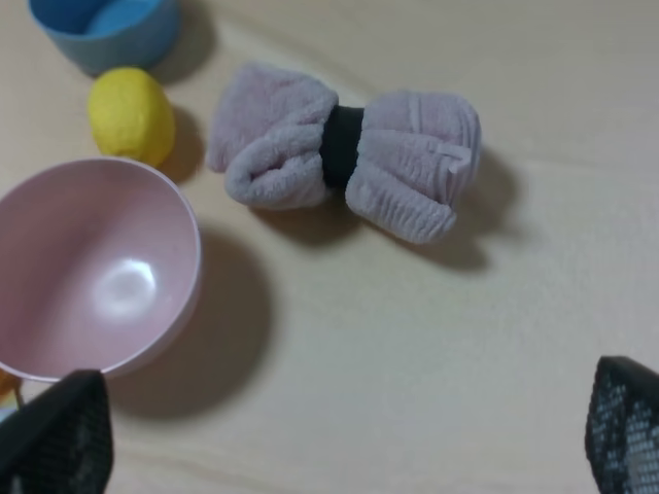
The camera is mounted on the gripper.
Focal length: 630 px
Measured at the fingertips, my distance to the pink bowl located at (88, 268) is 378 mm.
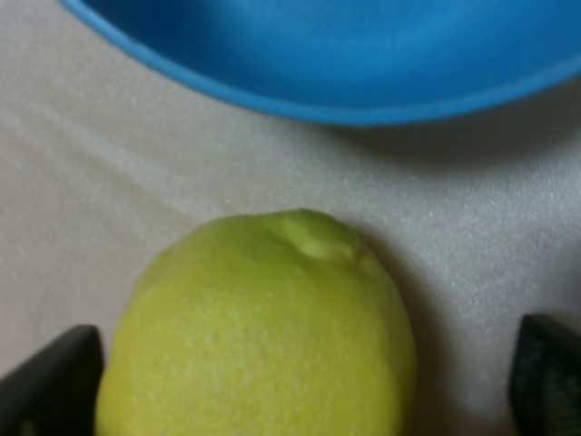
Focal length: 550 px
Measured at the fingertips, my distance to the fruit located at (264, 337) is 43 mm.
